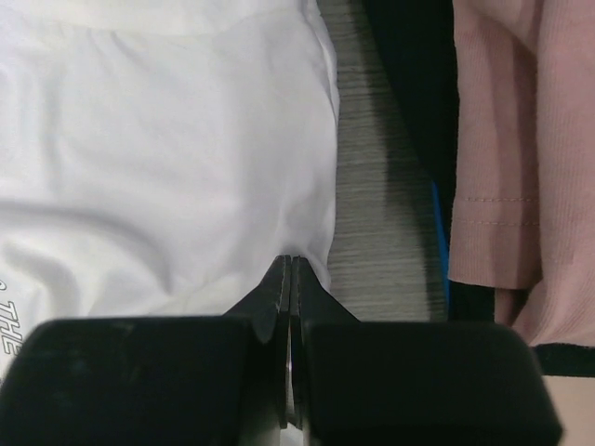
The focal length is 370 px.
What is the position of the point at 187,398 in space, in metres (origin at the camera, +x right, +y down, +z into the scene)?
(-0.009, 0.015, 0.030)

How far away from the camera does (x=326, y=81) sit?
142 millimetres

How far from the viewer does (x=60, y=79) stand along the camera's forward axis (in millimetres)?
149

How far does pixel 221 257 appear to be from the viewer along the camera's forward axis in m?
0.161

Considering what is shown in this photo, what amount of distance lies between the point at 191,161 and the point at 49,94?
6.4 cm

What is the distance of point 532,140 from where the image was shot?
9.8 cm

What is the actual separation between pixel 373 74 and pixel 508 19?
0.062 metres

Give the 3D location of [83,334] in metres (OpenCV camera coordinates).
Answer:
(-0.020, 0.010, 0.034)

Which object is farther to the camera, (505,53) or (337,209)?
(337,209)

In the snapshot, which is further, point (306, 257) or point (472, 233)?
point (306, 257)

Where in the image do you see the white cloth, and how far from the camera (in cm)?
(168, 167), 15.6 cm

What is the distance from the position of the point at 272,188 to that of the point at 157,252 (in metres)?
0.059

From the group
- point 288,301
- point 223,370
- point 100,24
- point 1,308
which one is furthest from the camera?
point 1,308

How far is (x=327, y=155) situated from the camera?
0.476 feet

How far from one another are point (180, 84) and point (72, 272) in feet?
0.318

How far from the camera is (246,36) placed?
0.143m

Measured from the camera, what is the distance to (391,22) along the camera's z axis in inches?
4.89

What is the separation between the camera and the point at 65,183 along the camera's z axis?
15.6 centimetres
